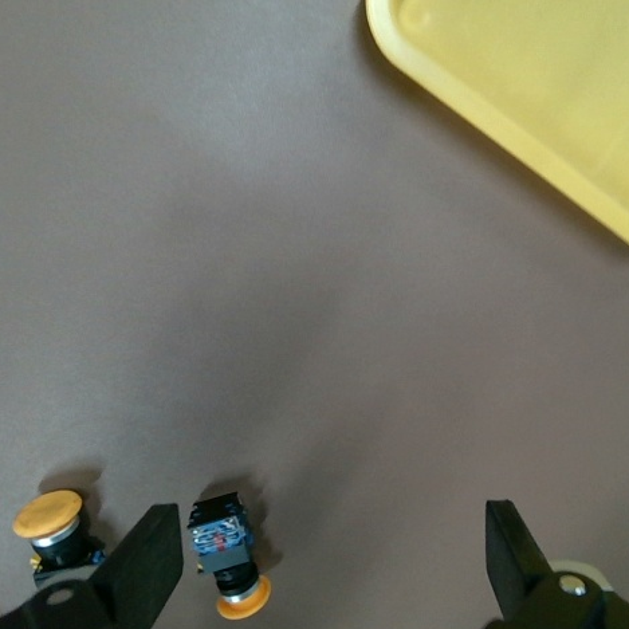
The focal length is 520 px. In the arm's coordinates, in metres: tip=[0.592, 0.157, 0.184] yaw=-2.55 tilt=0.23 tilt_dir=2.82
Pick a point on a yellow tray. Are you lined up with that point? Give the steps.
Yellow tray: pixel (606, 107)
Where the gripper would land: (306, 331)
Offset right in the picture ≈ 0.199 m
Offset up in the picture ≈ 0.140 m
Picture right, in the arm's axes = (cos(yaw), sin(yaw)) = (cos(-2.55), sin(-2.55)) = (-0.830, -0.558)
Picture up, in the arm's axes = (-sin(yaw), cos(yaw)) = (0.558, -0.830)
Move = offset right × picture right + offset up × picture up = 0.199 × (-0.830, -0.558) + 0.140 × (0.558, -0.830) = (-0.087, -0.227) m
New position = tip + move = (0.592, 0.157) + (-0.087, -0.227) = (0.505, -0.070) m
Distance to move = √((-0.087)² + (-0.227)²) = 0.243 m
Lined up (within 0.02 m)? 0.243 ≥ 0.02, so no
